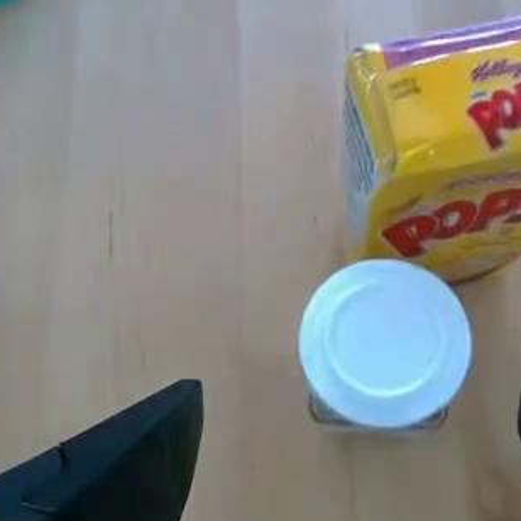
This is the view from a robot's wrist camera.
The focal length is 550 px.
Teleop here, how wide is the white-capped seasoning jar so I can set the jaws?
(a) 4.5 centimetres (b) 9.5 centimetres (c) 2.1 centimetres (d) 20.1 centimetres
(a) 4.5 centimetres
